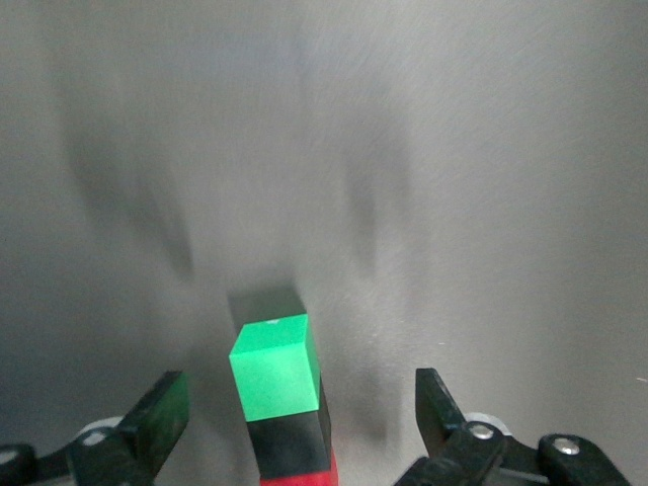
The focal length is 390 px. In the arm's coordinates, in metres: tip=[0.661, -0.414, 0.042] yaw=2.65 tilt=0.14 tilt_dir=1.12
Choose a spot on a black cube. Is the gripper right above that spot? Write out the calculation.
Black cube: pixel (294, 447)
Spot straight below the gripper: (302, 395)
Error right in the picture ~ -0.005 m
Error up in the picture ~ -0.023 m
Picture right, in the arm's axes = (cos(yaw), sin(yaw)) = (cos(2.65), sin(2.65)) = (-0.882, 0.472)
Picture up, in the arm's axes = (-sin(yaw), cos(yaw)) = (-0.472, -0.882)
Move = error right * picture right + error up * picture up = -0.005 * (-0.882, 0.472) + (-0.023) * (-0.472, -0.882) = (0.015, 0.018) m
Target = tip + move = (0.661, -0.414) + (0.015, 0.018) = (0.676, -0.396) m
Length of the move = sqrt(0.015**2 + 0.018**2) = 0.023 m
Lined up (within 0.02 m)? 0.023 >= 0.02, so no
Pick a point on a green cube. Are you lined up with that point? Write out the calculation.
Green cube: pixel (271, 366)
Spot straight below the gripper: (302, 395)
Error right in the picture ~ -0.012 m
Error up in the picture ~ 0.015 m
Picture right, in the arm's axes = (cos(yaw), sin(yaw)) = (cos(2.65), sin(2.65)) = (-0.882, 0.472)
Picture up, in the arm's axes = (-sin(yaw), cos(yaw)) = (-0.472, -0.882)
Move = error right * picture right + error up * picture up = -0.012 * (-0.882, 0.472) + 0.015 * (-0.472, -0.882) = (0.004, -0.019) m
Target = tip + move = (0.661, -0.414) + (0.004, -0.019) = (0.665, -0.433) m
Length of the move = sqrt(0.004**2 + (-0.019)**2) = 0.019 m
Lined up (within 0.02 m)? 0.019 < 0.02, so yes
